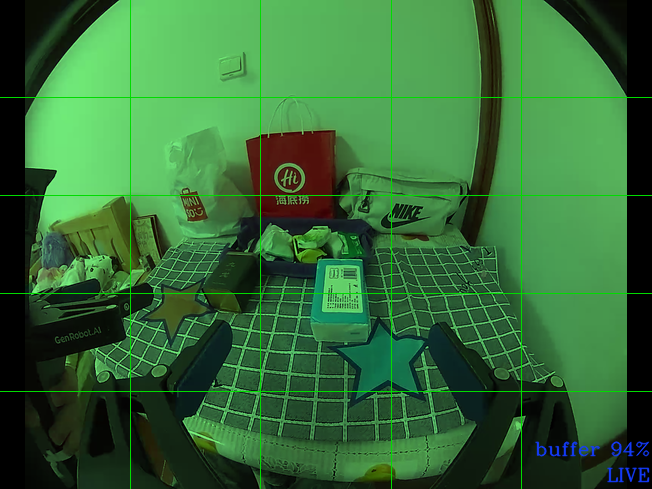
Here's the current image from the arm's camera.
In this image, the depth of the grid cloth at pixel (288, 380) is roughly 31.1 centimeters.
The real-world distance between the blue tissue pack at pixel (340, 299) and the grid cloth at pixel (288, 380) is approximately 15.5 centimeters.
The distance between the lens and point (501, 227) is 57.9 centimeters.
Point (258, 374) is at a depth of 31.8 centimeters.
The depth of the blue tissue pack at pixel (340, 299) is 37.5 centimeters.
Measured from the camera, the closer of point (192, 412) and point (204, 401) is point (192, 412).
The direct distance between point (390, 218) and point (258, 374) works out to 49.9 centimeters.
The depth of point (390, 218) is 61.6 centimeters.
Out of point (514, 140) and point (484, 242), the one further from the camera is point (484, 242).
